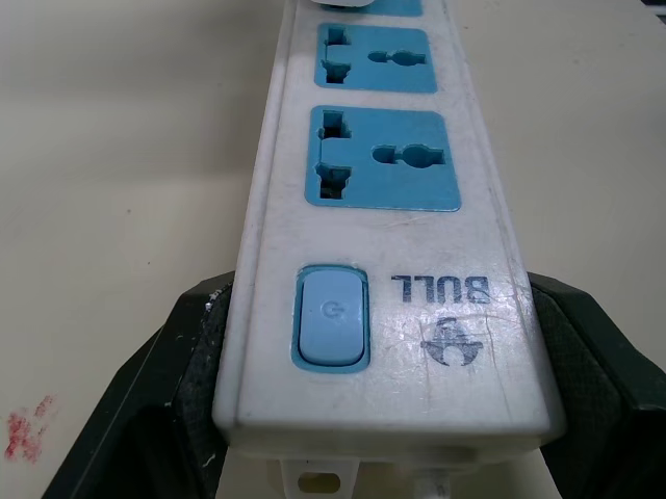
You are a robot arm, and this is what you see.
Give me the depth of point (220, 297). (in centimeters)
About 7.5cm.
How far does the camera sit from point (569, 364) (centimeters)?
It's about 6.6cm away.
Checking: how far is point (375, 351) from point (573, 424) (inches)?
Approximately 1.3in.
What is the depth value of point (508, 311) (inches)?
2.9in.
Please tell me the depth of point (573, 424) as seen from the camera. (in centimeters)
6.5cm or so.
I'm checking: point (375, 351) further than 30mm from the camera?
yep
